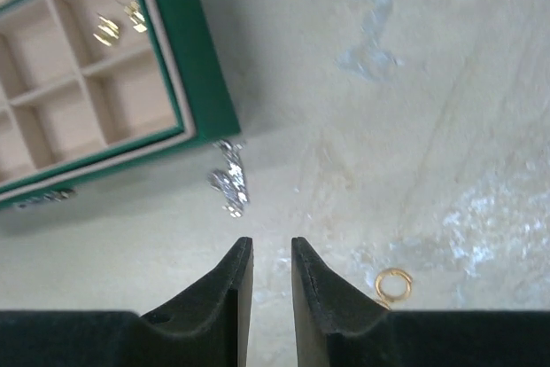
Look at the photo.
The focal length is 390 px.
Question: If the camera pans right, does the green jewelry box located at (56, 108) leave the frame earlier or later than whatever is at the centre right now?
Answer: Earlier.

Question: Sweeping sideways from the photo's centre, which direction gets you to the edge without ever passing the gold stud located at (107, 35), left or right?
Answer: Right.

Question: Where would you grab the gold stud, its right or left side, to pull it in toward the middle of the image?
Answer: Right.

